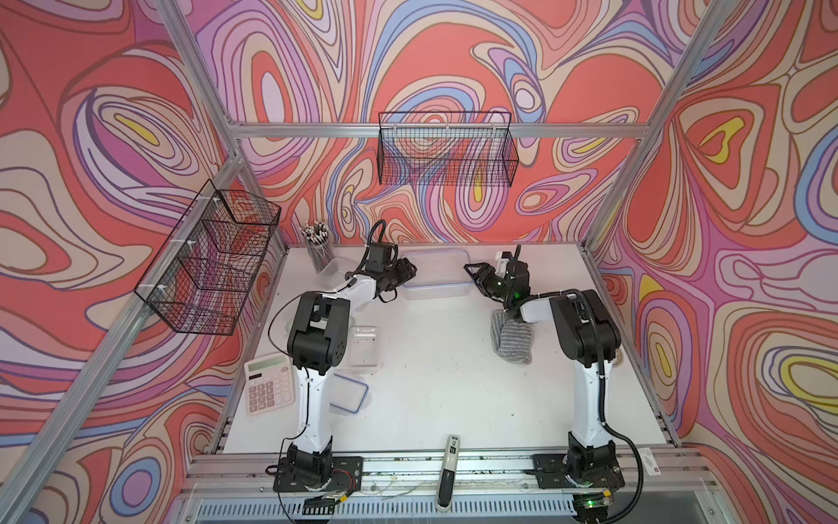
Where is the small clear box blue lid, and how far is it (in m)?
(362, 354), 0.949 m
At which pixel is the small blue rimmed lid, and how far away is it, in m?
(345, 394), 0.872 m
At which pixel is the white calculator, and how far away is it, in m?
(268, 382), 0.863 m
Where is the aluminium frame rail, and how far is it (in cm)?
(236, 129), 89.4 cm
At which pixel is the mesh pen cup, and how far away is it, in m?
(316, 234), 1.007 m
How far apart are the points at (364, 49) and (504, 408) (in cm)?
98.4
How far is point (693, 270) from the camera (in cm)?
78.0
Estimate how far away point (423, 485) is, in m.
0.74
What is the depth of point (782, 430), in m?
0.59
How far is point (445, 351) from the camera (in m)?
0.94
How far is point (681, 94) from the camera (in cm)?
82.5
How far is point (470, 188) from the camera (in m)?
1.09
